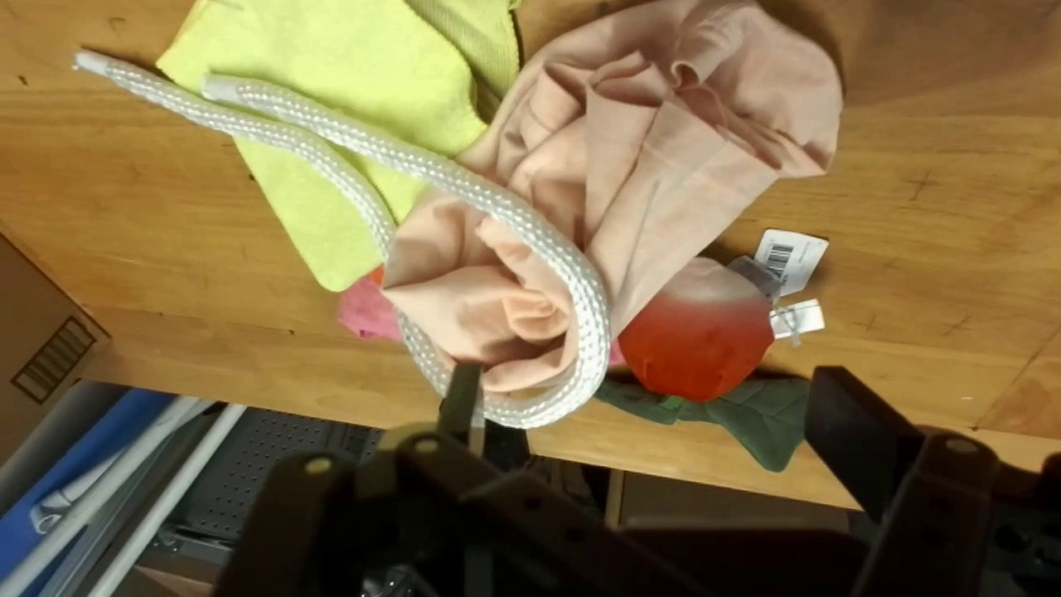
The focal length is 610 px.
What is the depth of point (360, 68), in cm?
28.1
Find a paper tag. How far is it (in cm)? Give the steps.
Pixel: (792, 258)
Edge pixels: (757, 248), (811, 275)
Size in pixels = √((811 − 757)² + (275 − 248)²) = 60 px
True size ≈ 3.5 cm
Depth = focal length × true size ÷ size in pixels = 610 × 3.5 ÷ 60 = 35.6 cm
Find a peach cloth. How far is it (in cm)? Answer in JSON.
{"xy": [638, 166], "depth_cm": 23.6}
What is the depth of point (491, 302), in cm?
28.4
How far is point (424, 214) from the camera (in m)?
0.285
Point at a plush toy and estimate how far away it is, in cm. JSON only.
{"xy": [700, 331], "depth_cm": 30.9}
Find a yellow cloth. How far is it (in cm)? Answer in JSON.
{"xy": [349, 65], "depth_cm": 28.1}
